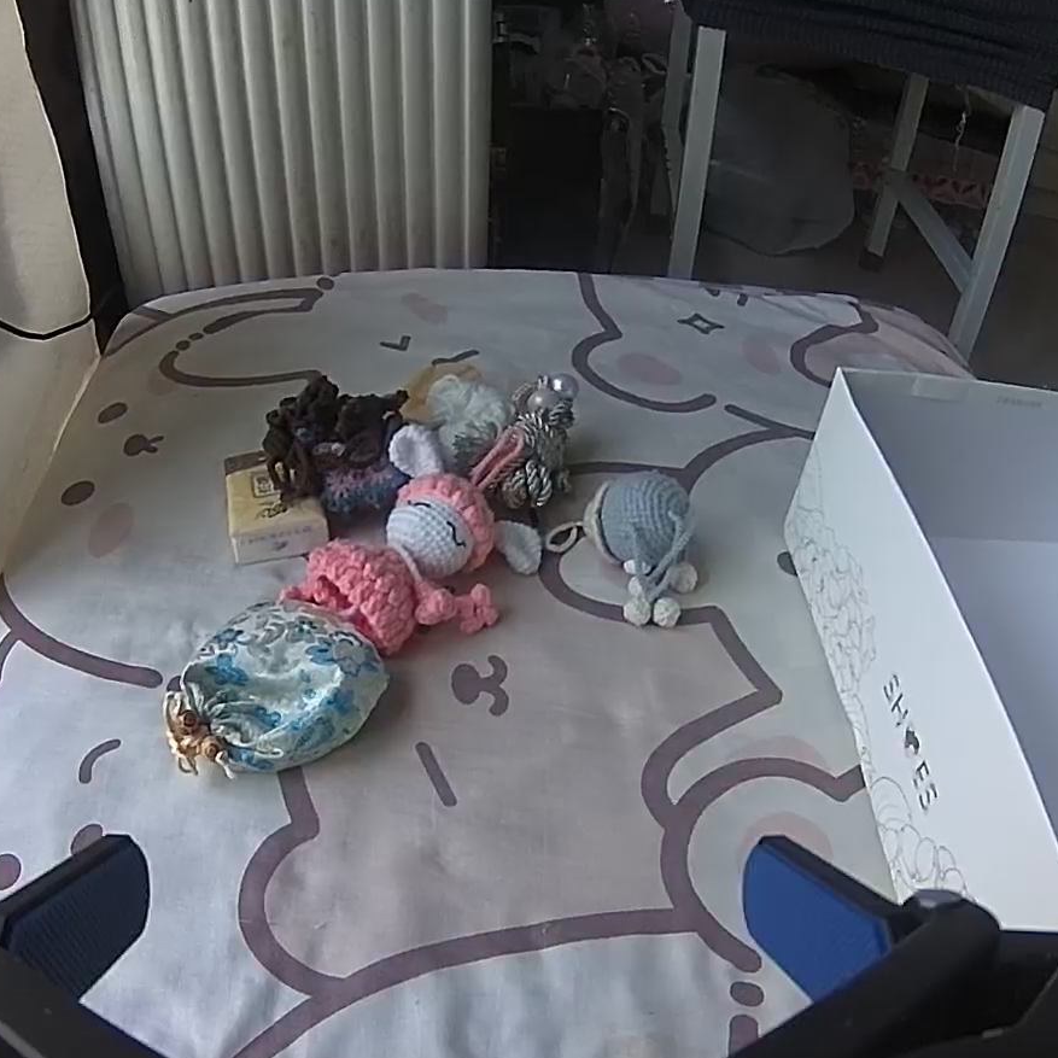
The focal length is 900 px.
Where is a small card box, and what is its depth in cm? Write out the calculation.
Position in the image: (270, 526)
Edges: (226, 511), (317, 499)
Size in the image = sqrt((317 - 226)^2 + (511 - 499)^2) = 92 px
Actual size ≈ 5.3 cm
Distance from the camera = focal length * actual size / size in the image = 900 * 5.3 / 92 = 51.8 cm
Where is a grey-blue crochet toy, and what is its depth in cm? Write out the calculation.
Position in the image: (643, 532)
Edges: (614, 477), (681, 601)
Size in the image = sqrt((681 - 614)^2 + (601 - 477)^2) = 141 px
Actual size ≈ 7.8 cm
Distance from the camera = focal length * actual size / size in the image = 900 * 7.8 / 141 = 49.8 cm
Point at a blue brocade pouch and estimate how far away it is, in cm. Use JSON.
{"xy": [280, 702], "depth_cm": 41.3}
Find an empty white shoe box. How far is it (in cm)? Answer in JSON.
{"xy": [907, 719], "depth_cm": 35.6}
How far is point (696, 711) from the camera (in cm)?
43.2
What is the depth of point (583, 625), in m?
0.469
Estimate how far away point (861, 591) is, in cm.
40.2
